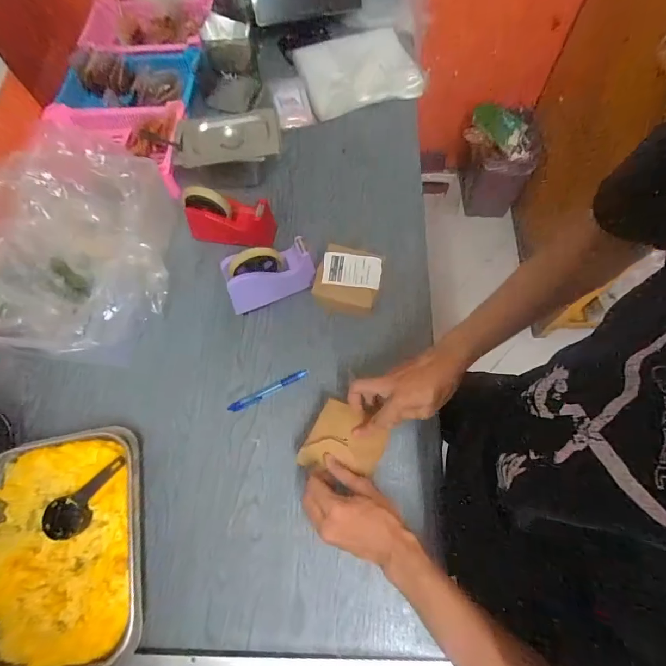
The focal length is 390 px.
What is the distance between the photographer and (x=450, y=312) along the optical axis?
1.743 meters

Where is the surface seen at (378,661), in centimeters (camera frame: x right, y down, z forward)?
(5.9, 42.1, 50.3)

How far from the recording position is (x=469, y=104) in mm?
1519

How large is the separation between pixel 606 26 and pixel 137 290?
156.5 centimetres

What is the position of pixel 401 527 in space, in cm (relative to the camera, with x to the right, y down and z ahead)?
(7.8, 22.1, 44.6)

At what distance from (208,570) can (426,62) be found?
152.5cm

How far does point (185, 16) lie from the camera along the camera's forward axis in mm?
1016

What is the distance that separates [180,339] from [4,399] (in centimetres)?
29.4

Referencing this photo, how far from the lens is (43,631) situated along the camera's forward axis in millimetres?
505

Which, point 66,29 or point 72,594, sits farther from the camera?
point 66,29

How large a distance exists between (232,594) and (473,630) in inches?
13.08

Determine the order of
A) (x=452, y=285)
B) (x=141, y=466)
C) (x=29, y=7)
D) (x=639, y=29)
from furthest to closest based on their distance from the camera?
(x=452, y=285), (x=639, y=29), (x=29, y=7), (x=141, y=466)

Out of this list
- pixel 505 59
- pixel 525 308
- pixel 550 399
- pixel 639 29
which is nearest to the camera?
pixel 550 399

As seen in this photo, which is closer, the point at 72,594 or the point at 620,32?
the point at 72,594

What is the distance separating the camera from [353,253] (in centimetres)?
65.2

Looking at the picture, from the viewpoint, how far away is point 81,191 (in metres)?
0.733

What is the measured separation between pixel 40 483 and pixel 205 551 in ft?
0.893

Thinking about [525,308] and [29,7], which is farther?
[29,7]

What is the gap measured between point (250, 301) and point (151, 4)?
92.0cm

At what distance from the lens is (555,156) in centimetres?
144.8

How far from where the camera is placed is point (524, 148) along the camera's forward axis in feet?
4.663

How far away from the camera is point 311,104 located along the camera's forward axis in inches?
33.88

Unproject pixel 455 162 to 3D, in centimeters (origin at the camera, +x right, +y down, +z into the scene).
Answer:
(50.9, -70.6, 162.9)
